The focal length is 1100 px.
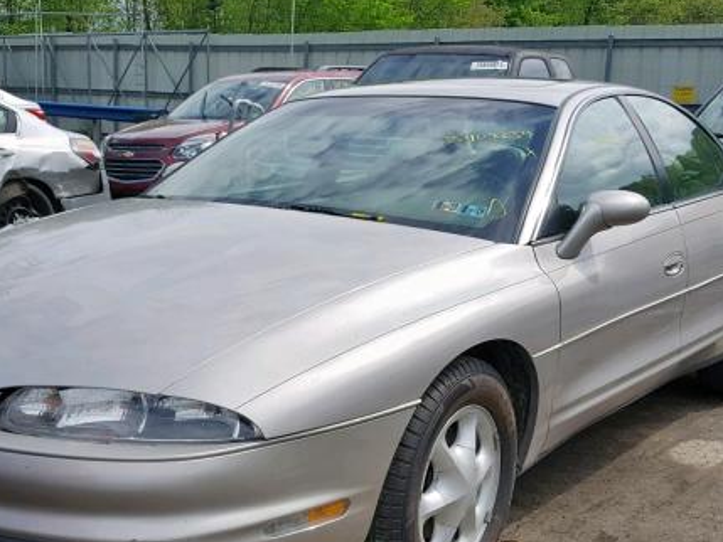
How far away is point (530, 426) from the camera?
11.1 feet

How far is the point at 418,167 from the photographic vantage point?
12.2 feet

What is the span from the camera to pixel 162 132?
11097mm

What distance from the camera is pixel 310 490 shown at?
8.27 feet

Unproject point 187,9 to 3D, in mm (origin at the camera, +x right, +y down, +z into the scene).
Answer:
(-8462, -12761, 53664)

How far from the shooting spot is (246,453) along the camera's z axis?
7.85 feet

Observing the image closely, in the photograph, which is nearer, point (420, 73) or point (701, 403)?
point (701, 403)

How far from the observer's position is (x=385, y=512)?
273cm

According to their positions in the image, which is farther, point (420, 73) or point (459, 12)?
point (459, 12)

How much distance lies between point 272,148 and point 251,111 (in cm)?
770

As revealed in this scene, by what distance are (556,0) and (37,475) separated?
232ft

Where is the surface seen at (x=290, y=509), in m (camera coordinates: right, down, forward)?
(-0.16, 0.54, 2.49)

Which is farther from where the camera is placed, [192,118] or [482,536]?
[192,118]

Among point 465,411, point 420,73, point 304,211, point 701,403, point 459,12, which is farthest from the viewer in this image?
point 459,12

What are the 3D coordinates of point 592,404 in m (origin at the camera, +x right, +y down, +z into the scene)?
(0.78, 0.45, 3.75)

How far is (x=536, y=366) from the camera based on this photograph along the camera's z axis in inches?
131

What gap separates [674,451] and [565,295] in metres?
1.46

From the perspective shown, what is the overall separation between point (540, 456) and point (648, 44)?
17.2m

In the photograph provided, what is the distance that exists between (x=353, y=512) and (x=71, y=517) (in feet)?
2.20

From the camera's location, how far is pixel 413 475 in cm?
277

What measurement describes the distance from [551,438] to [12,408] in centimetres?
179

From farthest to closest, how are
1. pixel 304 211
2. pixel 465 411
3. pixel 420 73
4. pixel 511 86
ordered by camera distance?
pixel 420 73, pixel 511 86, pixel 304 211, pixel 465 411

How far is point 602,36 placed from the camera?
20.0m
